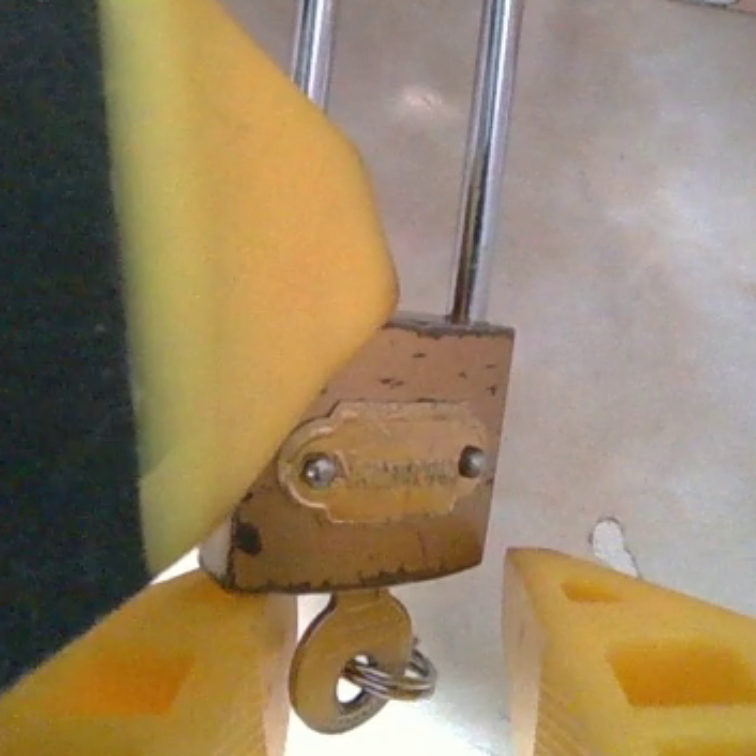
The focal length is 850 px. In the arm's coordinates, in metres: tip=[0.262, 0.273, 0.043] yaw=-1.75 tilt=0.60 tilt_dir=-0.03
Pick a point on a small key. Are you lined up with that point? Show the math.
Small key: pixel (348, 662)
Where the gripper would land, going straight down: (402, 591)
Gap right in the image ≈ -0.006 m
Gap up in the image ≈ -0.007 m
Image right, in the arm's axes = (cos(yaw), sin(yaw)) = (cos(-1.75), sin(-1.75)) = (-0.178, -0.984)
Image up, in the arm's axes = (-sin(yaw), cos(yaw)) = (0.984, -0.178)
Move = gap right × image right + gap up × image up = -0.006 × (-0.178, -0.984) + (-0.007) × (0.984, -0.178) = (-0.006, 0.007) m
Target = tip + move = (0.262, 0.273) + (-0.006, 0.007) = (0.256, 0.280) m
Length of the move = √((-0.006)² + 0.007²) = 0.009 m
Lined up (within 0.02 m)? 0.009 < 0.02, so yes
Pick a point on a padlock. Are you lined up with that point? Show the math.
Padlock: pixel (380, 459)
Where the gripper would land, going straight down: (402, 591)
Gap right in the image ≈ -0.001 m
Gap up in the image ≈ 0.015 m
Image right, in the arm's axes = (cos(yaw), sin(yaw)) = (cos(-1.75), sin(-1.75)) = (-0.178, -0.984)
Image up, in the arm's axes = (-sin(yaw), cos(yaw)) = (0.984, -0.178)
Move = gap right × image right + gap up × image up = -0.001 × (-0.178, -0.984) + 0.015 × (0.984, -0.178) = (0.015, -0.002) m
Target = tip + move = (0.262, 0.273) + (0.015, -0.002) = (0.277, 0.271) m
Length of the move = √(0.015² + (-0.002)²) = 0.015 m
Lined up (within 0.02 m)? 0.015 < 0.02, so yes
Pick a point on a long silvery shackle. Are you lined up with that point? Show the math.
Long silvery shackle: pixel (489, 71)
Where the gripper would land, going straight down: (402, 591)
Gap right in the image ≈ 0.010 m
Gap up in the image ≈ 0.055 m
Image right, in the arm's axes = (cos(yaw), sin(yaw)) = (cos(-1.75), sin(-1.75)) = (-0.178, -0.984)
Image up, in the arm's axes = (-sin(yaw), cos(yaw)) = (0.984, -0.178)
Move = gap right × image right + gap up × image up = 0.010 × (-0.178, -0.984) + 0.055 × (0.984, -0.178) = (0.052, -0.020) m
Target = tip + move = (0.262, 0.273) + (0.052, -0.020) = (0.314, 0.253) m
Length of the move = √(0.052² + (-0.020)²) = 0.056 m
Lined up (within 0.02 m)? 0.056 ≥ 0.02, so no
